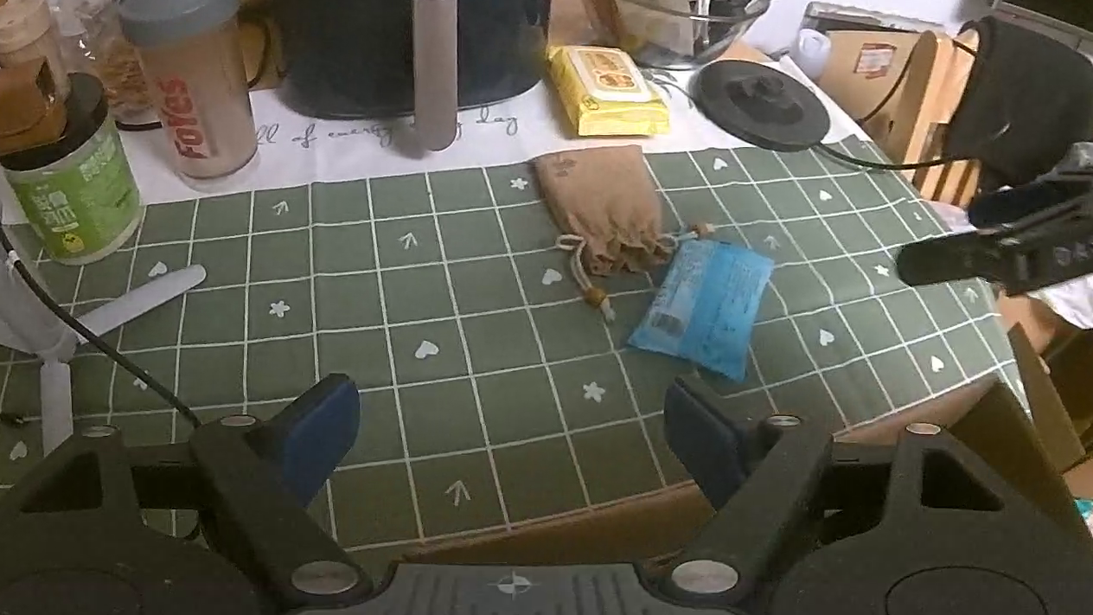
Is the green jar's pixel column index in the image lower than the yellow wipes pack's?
Yes
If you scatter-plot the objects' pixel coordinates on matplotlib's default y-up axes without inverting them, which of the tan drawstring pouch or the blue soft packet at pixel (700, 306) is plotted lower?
The tan drawstring pouch
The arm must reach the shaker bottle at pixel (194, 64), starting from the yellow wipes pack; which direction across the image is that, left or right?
Left
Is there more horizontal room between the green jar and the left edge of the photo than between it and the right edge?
No
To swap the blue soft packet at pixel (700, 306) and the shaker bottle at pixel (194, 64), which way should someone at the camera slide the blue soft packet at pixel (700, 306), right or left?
Left
